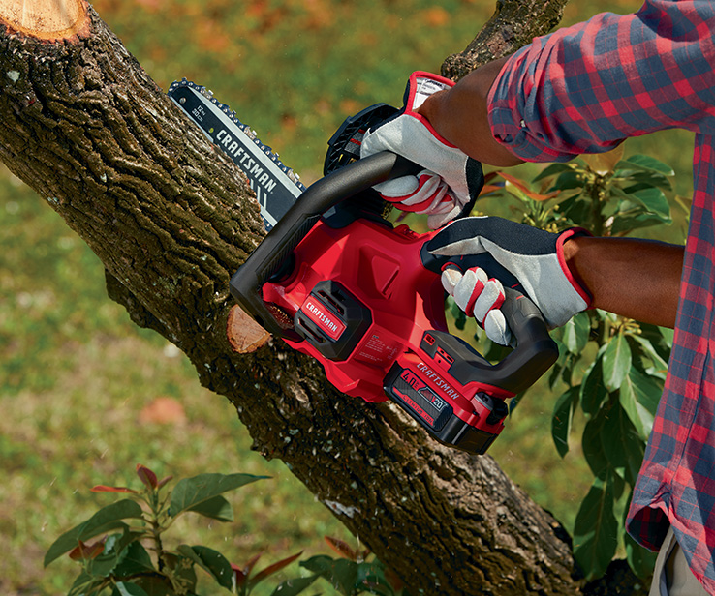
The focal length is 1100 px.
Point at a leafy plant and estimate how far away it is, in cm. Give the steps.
Pixel: (604, 342)
Edge pixels: (595, 157), (606, 566)
Span in the image = √((606 - 595)² + (566 - 157)²) = 409 px
Actual span ≈ 54.9 cm
Distance from the camera = focal length × actual span / span in the image = 1100 × 54.9 / 409 = 147.7 cm
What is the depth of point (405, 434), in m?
1.30
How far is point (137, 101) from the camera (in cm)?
119.6
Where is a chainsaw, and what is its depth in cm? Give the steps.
Pixel: (369, 285)
Edge pixels: (177, 82), (503, 428)
Span in the image = √((503 - 177)² + (428 - 82)²) = 475 px
Actual span ≈ 51.4 cm
Distance from the camera = focal length × actual span / span in the image = 1100 × 51.4 / 475 = 119.0 cm
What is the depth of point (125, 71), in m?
1.20
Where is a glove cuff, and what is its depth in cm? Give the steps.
Pixel: (566, 267)
Edge pixels: (566, 230), (586, 308)
Span in the image = √((586 - 566)² + (308 - 230)²) = 81 px
Actual span ≈ 7.6 cm
Distance from the camera = focal length × actual span / span in the image = 1100 × 7.6 / 81 = 103.2 cm
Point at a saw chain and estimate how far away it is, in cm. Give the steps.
Pixel: (241, 150)
Edge pixels: (179, 80), (290, 206)
Span in the image = √((290 - 179)² + (206 - 80)²) = 168 px
Actual span ≈ 21.7 cm
Distance from the camera = focal length × actual span / span in the image = 1100 × 21.7 / 168 = 142.1 cm
